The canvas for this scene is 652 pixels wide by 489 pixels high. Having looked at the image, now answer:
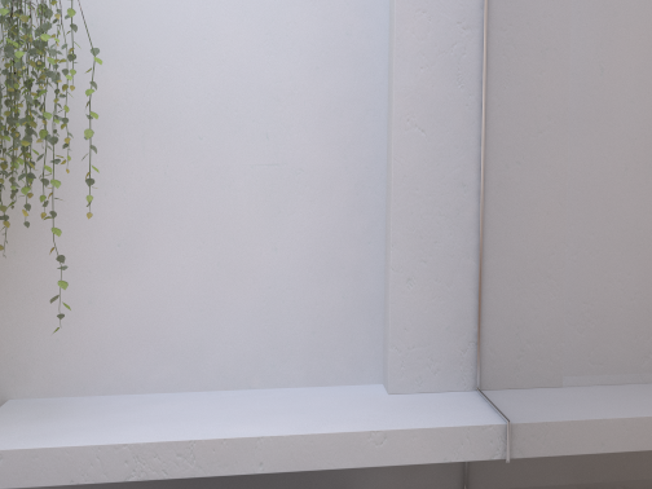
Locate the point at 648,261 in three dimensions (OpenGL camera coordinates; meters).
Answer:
(0.57, -0.03, -1.87)

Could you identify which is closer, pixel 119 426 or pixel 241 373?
pixel 119 426

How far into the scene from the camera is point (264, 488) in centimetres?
375

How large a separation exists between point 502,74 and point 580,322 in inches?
43.7

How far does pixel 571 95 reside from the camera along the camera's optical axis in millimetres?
2415

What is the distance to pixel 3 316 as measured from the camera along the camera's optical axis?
368 centimetres

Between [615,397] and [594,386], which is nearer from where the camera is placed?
[615,397]

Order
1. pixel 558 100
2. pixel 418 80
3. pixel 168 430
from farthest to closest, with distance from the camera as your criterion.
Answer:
pixel 418 80 > pixel 168 430 > pixel 558 100

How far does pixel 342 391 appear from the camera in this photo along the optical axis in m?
3.64

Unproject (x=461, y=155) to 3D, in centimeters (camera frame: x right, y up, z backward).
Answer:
(43, 29, -352)

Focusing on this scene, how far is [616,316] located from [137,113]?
205 centimetres

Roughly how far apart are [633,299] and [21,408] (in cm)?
219

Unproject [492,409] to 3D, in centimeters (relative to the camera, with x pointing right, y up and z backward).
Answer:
(51, -50, -327)

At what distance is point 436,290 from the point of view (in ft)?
11.6

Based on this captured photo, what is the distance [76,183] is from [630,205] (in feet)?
7.06

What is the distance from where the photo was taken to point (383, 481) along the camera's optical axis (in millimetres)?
3762

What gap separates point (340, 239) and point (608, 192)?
5.47ft

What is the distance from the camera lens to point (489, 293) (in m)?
3.37

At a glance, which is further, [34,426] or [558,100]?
[34,426]

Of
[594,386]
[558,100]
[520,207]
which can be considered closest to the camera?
[594,386]

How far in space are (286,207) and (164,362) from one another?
627 mm

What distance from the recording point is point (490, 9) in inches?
134

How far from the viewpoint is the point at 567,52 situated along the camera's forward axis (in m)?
2.45
